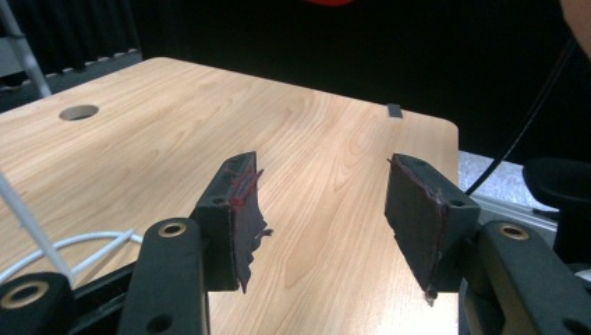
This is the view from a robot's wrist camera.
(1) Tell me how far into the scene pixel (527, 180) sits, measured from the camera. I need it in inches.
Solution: about 14.6 inches
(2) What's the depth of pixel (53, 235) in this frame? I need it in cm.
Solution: about 26.3 centimeters
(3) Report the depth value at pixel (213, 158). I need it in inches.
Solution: about 14.4 inches
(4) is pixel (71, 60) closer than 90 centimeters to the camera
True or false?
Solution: false
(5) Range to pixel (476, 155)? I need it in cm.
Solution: about 138.4 centimeters
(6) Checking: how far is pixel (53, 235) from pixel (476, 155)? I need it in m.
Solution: about 1.534 meters
